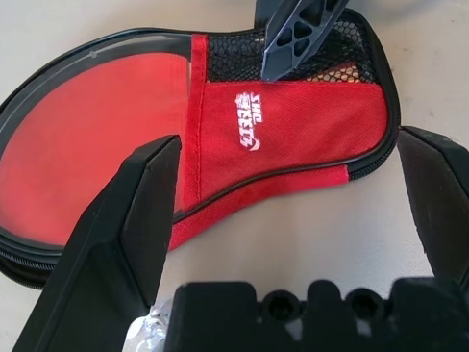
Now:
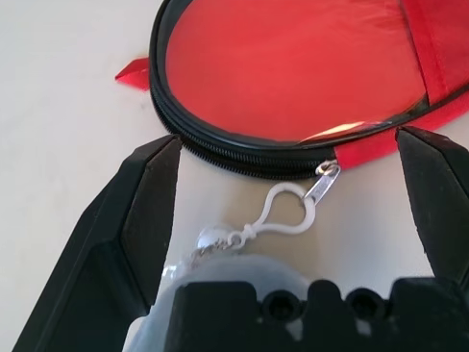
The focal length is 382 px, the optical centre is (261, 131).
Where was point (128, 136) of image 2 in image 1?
hidden
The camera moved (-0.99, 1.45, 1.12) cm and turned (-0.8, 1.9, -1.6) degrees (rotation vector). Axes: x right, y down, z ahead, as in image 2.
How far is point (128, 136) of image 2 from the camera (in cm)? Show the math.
In image 1: hidden, so can't triangulate
Estimated depth ≈ 23.7 cm
